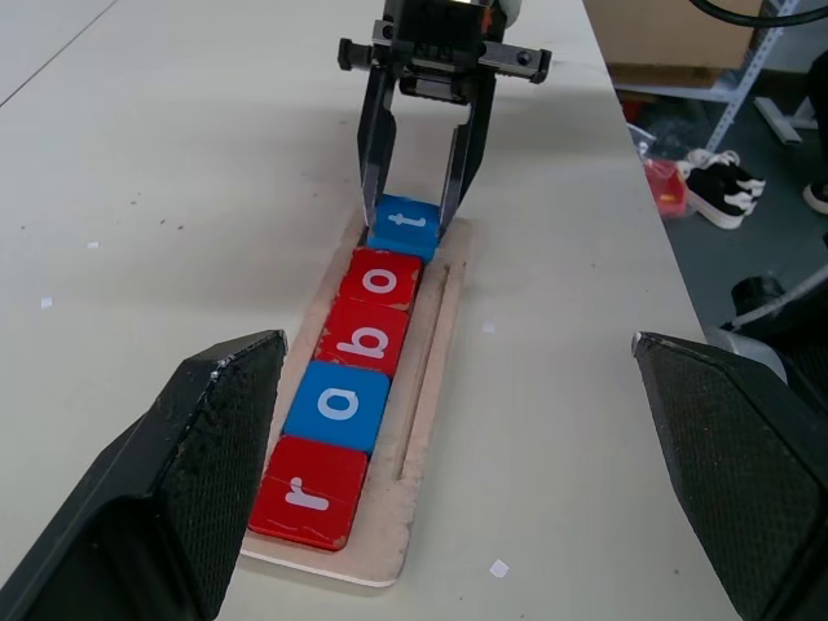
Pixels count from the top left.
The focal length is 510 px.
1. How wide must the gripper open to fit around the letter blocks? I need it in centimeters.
3.2
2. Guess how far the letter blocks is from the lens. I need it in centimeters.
19.0
